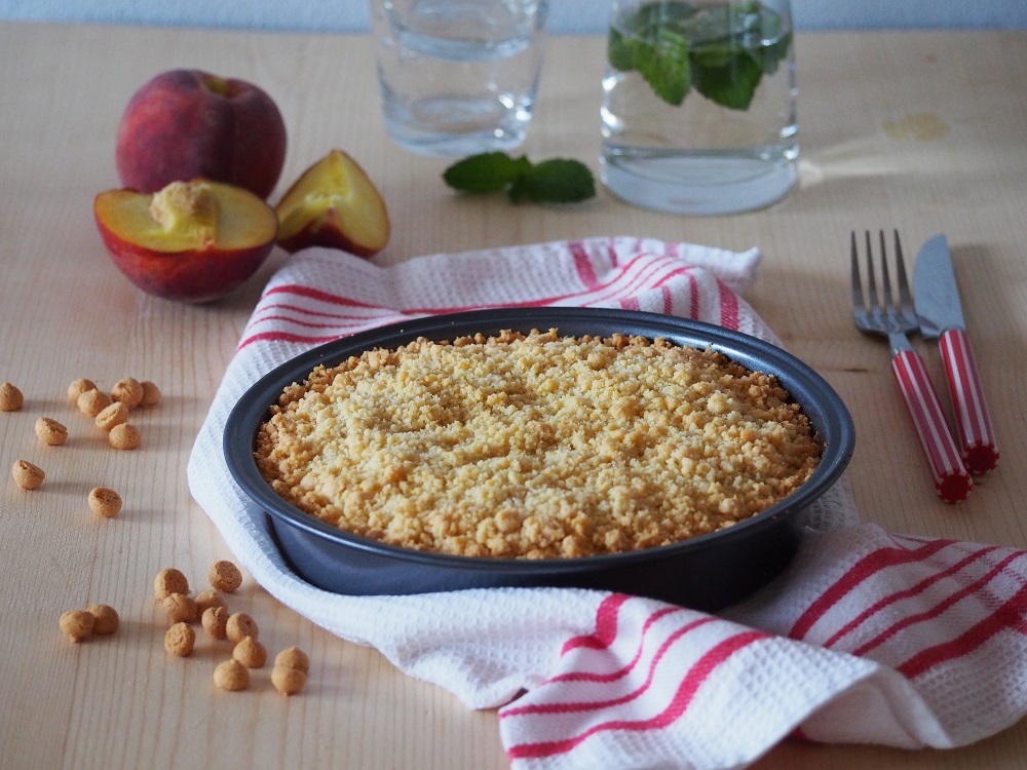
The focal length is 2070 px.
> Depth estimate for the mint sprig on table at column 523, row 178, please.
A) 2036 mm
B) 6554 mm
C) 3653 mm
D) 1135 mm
D) 1135 mm
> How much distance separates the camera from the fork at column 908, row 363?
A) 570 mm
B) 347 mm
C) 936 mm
C) 936 mm
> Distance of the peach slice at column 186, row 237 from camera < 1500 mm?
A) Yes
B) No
A) Yes
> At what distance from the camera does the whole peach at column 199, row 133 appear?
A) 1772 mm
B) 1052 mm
B) 1052 mm
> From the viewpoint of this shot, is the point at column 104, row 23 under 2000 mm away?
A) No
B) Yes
B) Yes
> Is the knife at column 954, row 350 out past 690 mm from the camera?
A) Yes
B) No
A) Yes
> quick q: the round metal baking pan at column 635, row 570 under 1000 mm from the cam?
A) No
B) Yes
B) Yes
